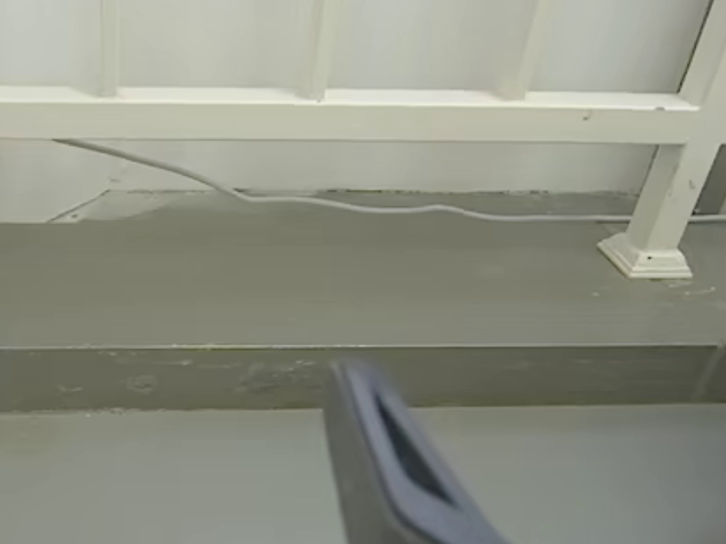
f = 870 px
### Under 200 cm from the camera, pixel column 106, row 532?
Yes.

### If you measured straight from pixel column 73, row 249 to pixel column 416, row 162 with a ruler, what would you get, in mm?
Around 469 mm.

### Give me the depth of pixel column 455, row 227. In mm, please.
Around 1078 mm.

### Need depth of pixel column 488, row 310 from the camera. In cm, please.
Around 93.3 cm.

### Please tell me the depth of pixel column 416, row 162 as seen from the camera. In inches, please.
Around 46.0 in.

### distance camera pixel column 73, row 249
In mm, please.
Around 904 mm.

